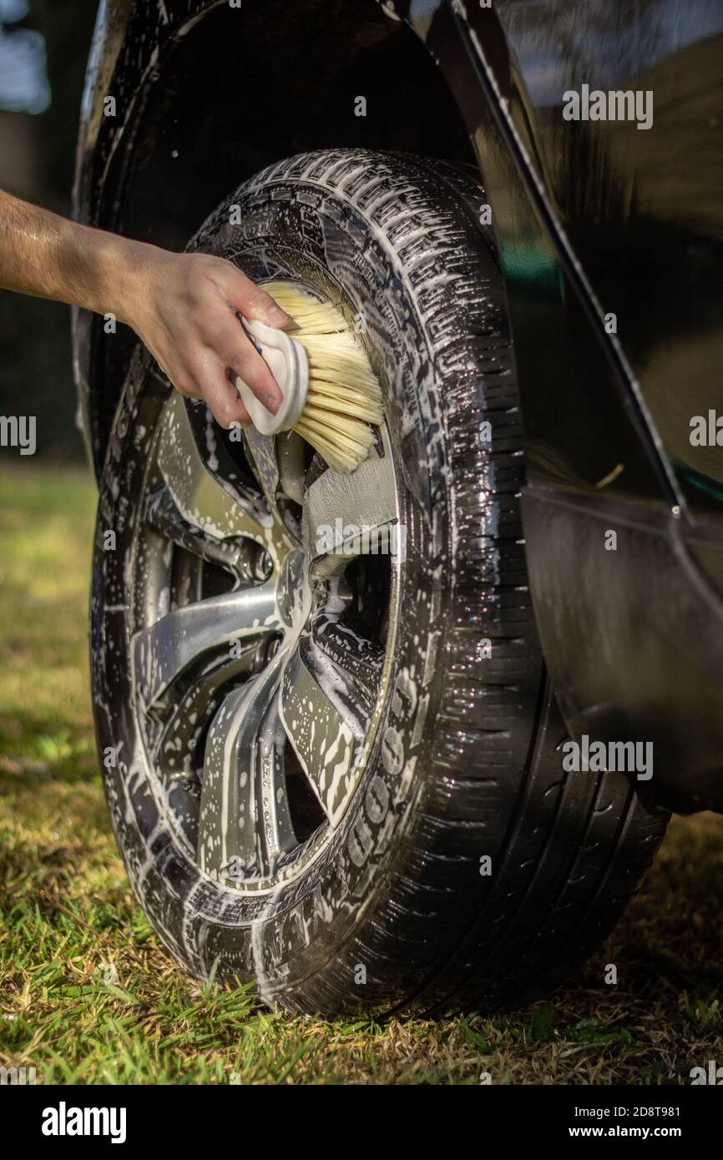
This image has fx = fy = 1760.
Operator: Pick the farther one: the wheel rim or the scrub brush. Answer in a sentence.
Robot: In this photo, of the wheel rim and the scrub brush, the more distant one is the wheel rim.
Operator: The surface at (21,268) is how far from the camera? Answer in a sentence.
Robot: The camera sees the surface at (21,268) at a depth of 4.7 feet.
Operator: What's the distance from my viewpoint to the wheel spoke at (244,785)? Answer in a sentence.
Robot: The estimated depth of the wheel spoke at (244,785) from the camera is 4.9 feet.
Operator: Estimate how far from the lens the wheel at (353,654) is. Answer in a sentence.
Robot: In camera coordinates, the wheel at (353,654) has a depth of 4.6 feet.
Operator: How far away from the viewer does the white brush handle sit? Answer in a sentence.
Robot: From the lens, the white brush handle is about 4.3 feet away.
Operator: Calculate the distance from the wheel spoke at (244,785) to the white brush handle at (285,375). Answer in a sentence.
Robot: Between the wheel spoke at (244,785) and the white brush handle at (285,375), the distance is 1.2 feet.
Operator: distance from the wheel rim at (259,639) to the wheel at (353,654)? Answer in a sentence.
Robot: The distance of the wheel rim at (259,639) from the wheel at (353,654) is about 0.6 feet.
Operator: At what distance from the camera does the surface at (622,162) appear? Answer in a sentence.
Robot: The surface at (622,162) has a depth from the camera of 3.7 feet.
